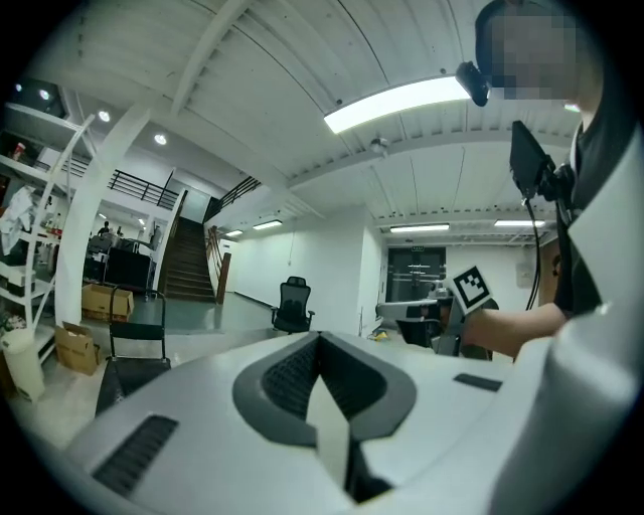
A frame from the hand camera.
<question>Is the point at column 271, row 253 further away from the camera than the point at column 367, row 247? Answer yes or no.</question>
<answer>Yes</answer>
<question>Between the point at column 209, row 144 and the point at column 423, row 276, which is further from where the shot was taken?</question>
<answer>The point at column 423, row 276</answer>
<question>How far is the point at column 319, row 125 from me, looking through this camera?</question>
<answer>About 1.46 m</answer>
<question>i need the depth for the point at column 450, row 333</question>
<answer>About 0.18 m</answer>
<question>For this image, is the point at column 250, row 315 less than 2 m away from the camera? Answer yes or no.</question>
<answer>No</answer>
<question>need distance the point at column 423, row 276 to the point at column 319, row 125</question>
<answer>About 4.87 m</answer>
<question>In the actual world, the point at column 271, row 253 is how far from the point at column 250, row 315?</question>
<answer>About 2.05 m</answer>
